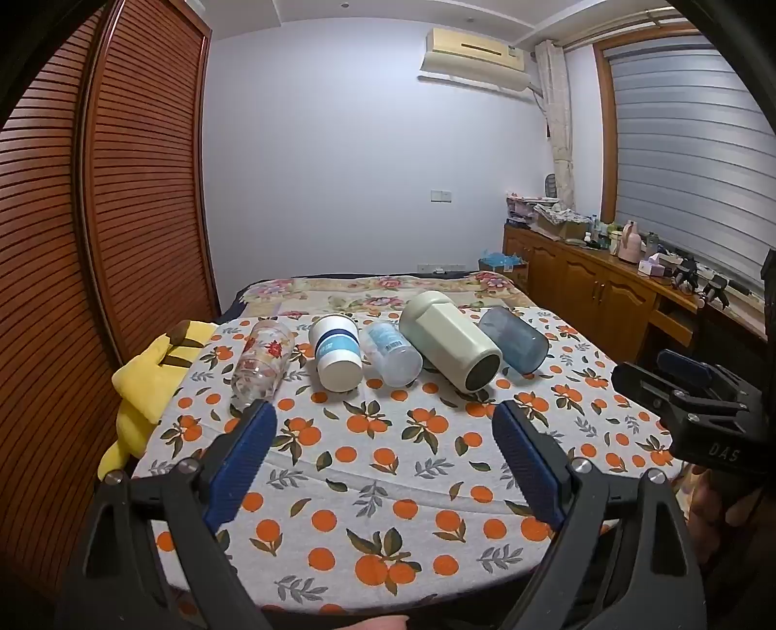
Would rotating the camera to the left push the wooden sideboard @ [606, 286] further from the centre of view?
Yes
Counting items across the picture from one side, which side, right or left, should you count from for the blue label @ [385, 338] to be counted before the blue-grey translucent cup @ [514, 345]?
Left
Would denying that the blue label @ [385, 338] is to the right of the blue-grey translucent cup @ [514, 345] be a mistake?
No
If the two vertical halves of the frame changed places, would the yellow plush toy @ [151, 383] be found to the right of the centre line?
Yes
